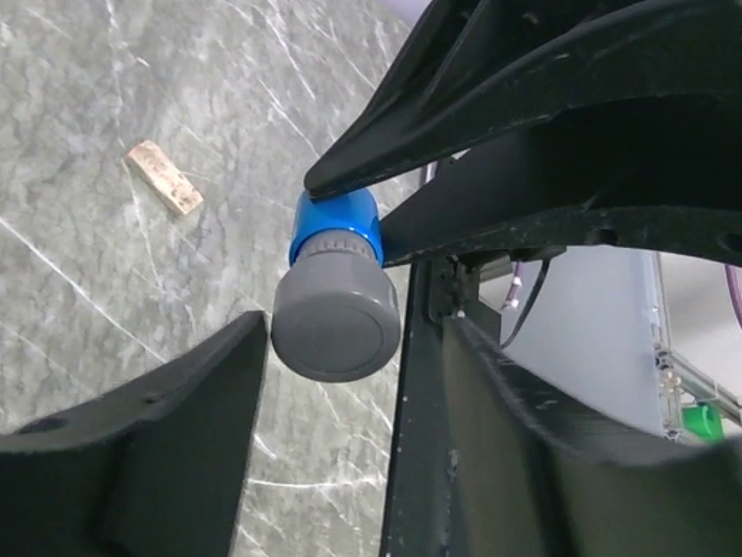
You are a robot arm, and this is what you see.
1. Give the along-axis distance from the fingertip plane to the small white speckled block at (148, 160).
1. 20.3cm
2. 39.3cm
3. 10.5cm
1. 20.3cm
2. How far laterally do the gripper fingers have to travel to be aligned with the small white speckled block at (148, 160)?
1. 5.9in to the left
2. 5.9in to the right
1. 5.9in to the left
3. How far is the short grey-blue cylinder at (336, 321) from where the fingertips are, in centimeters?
1.7cm
